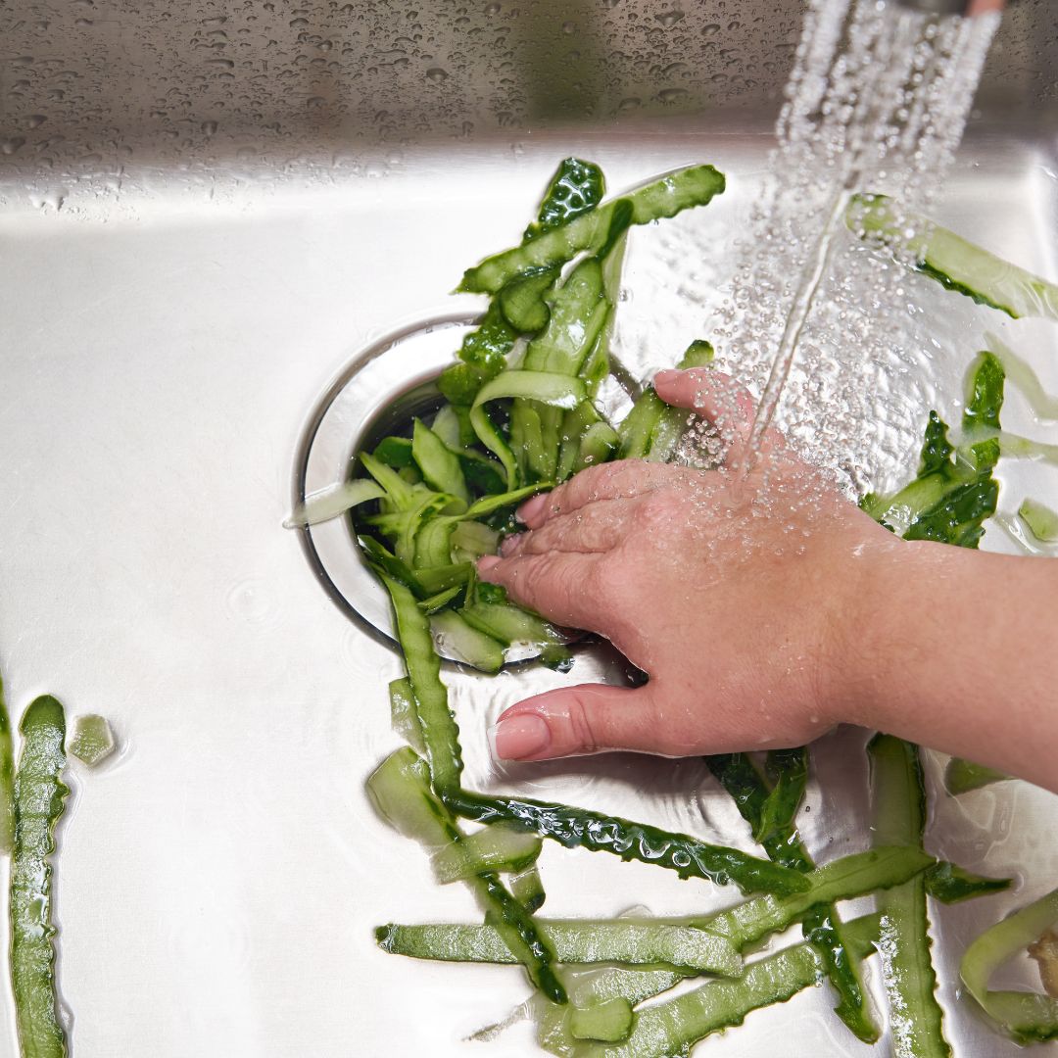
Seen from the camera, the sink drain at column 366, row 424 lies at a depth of 53.0cm.
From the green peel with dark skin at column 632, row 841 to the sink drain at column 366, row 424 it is 16.0cm.
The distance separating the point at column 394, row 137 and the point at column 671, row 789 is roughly 24.5cm.
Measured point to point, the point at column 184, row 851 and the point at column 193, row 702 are 4.5cm apart.
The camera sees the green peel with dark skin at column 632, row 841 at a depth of 48.0cm.
